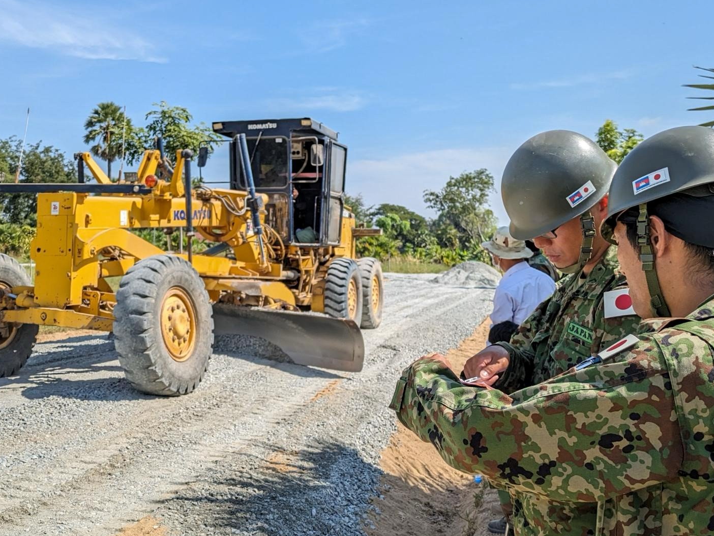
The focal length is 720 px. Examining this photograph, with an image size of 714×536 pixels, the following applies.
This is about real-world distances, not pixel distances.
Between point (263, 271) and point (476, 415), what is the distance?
8391mm

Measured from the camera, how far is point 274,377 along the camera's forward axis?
305 inches

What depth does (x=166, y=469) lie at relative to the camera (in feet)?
15.5

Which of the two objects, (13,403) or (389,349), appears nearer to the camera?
(13,403)

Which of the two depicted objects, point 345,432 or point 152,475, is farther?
point 345,432

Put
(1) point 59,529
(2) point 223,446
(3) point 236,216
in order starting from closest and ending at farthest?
(1) point 59,529 → (2) point 223,446 → (3) point 236,216

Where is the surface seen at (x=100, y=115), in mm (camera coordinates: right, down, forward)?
(-13116, -7781, 35551)

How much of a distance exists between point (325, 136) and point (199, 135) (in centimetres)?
289

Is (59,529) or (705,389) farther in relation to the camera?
(59,529)

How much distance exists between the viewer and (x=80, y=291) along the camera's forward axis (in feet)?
22.0

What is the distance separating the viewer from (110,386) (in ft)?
22.1

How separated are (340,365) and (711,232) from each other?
6856mm

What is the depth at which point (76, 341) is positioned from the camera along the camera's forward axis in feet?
31.0

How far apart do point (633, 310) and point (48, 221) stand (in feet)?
19.7

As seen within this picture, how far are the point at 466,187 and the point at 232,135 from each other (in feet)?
122

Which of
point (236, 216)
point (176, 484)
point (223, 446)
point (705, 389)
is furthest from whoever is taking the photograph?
point (236, 216)

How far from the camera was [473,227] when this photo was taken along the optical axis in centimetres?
4449

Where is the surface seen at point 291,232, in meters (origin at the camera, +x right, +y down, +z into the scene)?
(-0.93, -0.50, 10.15)

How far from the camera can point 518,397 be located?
1.48m

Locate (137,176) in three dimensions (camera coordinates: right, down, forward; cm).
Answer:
(-233, -97, 742)

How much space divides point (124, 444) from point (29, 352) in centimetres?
273

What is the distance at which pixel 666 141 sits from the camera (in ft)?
5.47

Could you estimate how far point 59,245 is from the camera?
666 centimetres
